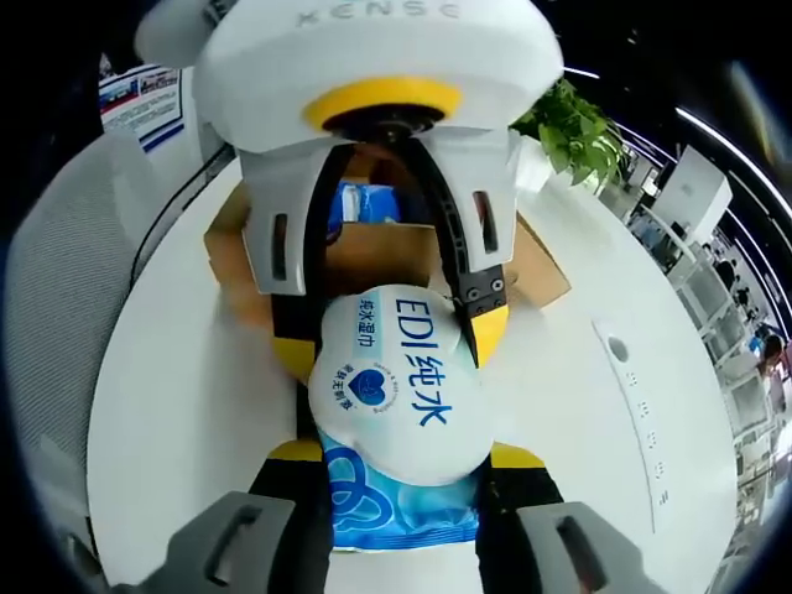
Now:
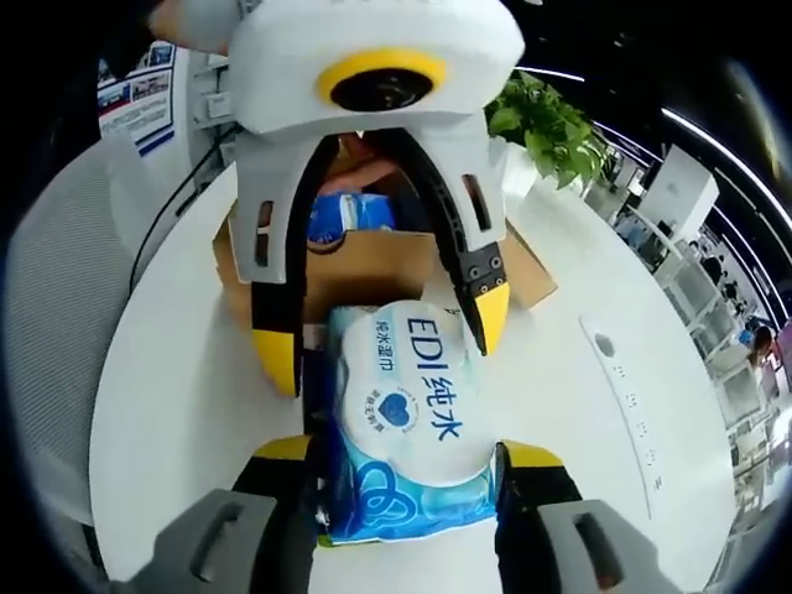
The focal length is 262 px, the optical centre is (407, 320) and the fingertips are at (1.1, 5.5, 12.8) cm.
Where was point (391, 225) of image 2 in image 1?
[395, 218]
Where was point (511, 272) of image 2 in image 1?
[522, 271]
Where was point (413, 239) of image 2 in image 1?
[417, 231]
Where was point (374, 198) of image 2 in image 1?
[379, 189]
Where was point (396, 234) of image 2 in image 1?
[400, 226]
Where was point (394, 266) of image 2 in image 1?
[394, 258]
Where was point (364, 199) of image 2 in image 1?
[368, 190]
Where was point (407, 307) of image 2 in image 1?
[399, 290]
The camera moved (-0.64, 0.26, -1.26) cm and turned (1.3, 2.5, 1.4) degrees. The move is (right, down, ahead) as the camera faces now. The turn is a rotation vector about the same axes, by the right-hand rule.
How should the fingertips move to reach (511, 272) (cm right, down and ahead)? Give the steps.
Match in image 1: (522, 271)
Lens distortion: small
Corrected for the turn = (522, 271) rotated by (-1.3, -2.5, -1.4) degrees = (507, 275)
Shift in x = 507 - 511 = -4 px, too small to triangulate
Estimated depth ≈ 20.9 cm
Right of the camera ≈ 8.9 cm
Down from the camera ≈ -4.1 cm
Offset = (right, down, depth) - fingertips = (8.9, -4.1, 20.9) - (1.1, 5.5, 12.8) = (7.8, -9.6, 8.1) cm
Between the fingers? no
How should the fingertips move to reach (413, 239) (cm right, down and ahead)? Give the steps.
Match in image 1: (417, 231)
Lens distortion: small
Corrected for the turn = (417, 231) rotated by (-1.3, -2.5, -1.4) degrees = (403, 238)
Shift in x = 403 - 413 = -10 px
Pixels from centre = 403 - 407 = -4 px
Depth = (focal length * move right - pixels from centre * move ahead) / shift = (262 * (-0.64) - (-4) * (-1.26)) / (-10) = (-167.68 - 5.04) / (-10) = -172.72 / (-10) = 17.3 cm
Right of the camera ≈ 0.5 cm
Down from the camera ≈ -5.5 cm
Offset = (right, down, depth) - fingertips = (0.5, -5.5, 17.3) - (1.1, 5.5, 12.8) = (-0.6, -11.0, 4.5) cm
Between the fingers? no
